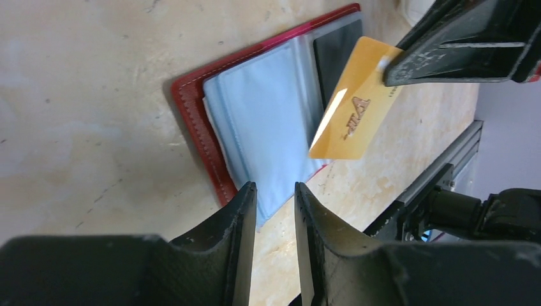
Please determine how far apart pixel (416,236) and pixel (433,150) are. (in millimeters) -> 131 mm
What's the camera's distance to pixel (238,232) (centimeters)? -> 8.3 cm
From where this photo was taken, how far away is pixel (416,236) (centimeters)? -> 40.3 cm
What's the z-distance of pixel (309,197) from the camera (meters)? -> 0.118 m
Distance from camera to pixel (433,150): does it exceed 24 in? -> no
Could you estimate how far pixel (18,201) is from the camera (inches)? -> 3.8 in
